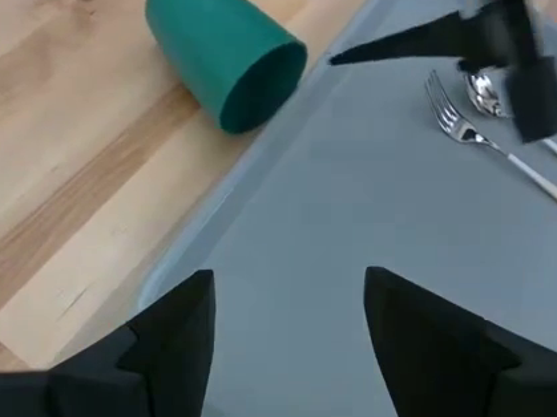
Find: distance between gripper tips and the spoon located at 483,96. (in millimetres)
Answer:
339mm
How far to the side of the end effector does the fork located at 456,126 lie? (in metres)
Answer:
0.162m to the right
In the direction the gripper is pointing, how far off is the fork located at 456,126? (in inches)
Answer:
10.5in
